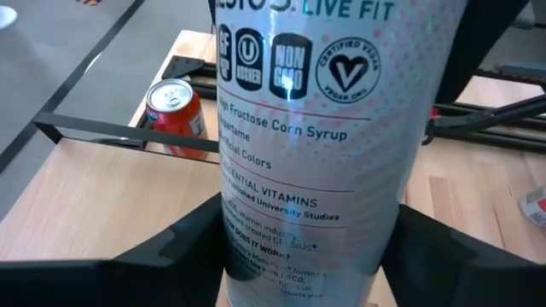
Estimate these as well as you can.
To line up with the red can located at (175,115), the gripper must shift left.
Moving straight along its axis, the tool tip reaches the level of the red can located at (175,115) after 221 millimetres.
